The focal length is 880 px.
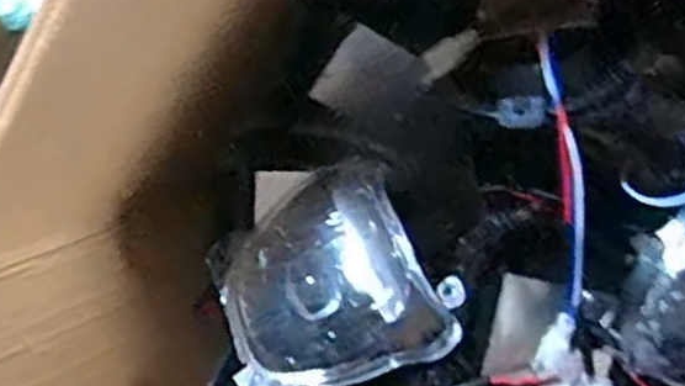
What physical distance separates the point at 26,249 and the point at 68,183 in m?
0.06

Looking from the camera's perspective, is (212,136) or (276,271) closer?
(276,271)

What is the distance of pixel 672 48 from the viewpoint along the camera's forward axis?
537 mm

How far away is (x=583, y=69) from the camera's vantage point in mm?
548

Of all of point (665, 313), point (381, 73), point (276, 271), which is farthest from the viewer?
point (381, 73)

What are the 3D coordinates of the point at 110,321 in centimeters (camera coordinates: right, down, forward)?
(-16.6, 9.2, 61.9)

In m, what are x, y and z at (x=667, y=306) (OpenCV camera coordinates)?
(0.159, 0.056, 0.448)

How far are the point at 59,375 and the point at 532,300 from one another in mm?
309

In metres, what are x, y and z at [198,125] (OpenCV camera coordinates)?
(-0.097, -0.046, 0.588)

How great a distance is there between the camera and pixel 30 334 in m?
0.57

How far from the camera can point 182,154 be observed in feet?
1.96

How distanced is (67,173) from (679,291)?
369mm

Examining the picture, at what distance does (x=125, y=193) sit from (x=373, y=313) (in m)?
0.20

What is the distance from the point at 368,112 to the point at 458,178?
0.07 metres

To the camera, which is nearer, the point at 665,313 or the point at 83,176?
the point at 665,313

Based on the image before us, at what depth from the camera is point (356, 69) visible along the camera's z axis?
59.1 centimetres

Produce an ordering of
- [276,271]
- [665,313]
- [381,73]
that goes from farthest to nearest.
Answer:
1. [381,73]
2. [276,271]
3. [665,313]

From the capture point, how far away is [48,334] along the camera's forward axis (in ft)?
1.90

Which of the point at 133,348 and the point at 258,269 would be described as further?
the point at 133,348

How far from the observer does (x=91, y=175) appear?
57.5cm

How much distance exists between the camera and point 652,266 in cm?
45.2

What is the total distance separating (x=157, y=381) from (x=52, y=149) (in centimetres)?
18.4

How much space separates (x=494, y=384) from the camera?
501 millimetres
